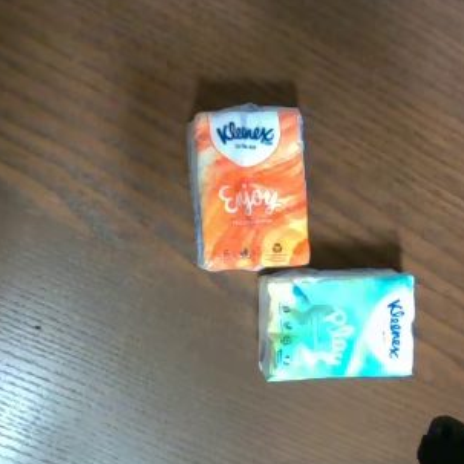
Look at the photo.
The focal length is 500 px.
- After turning the image a quarter turn clockwise, would the orange Kleenex pack sit below or above the pale green packet at (336, 314)?
A) above
B) below
- A) above
- If this photo were mirrored by mistake, on which side of the pale green packet at (336, 314) would the orange Kleenex pack appear, left or right?
A) left
B) right
- B) right
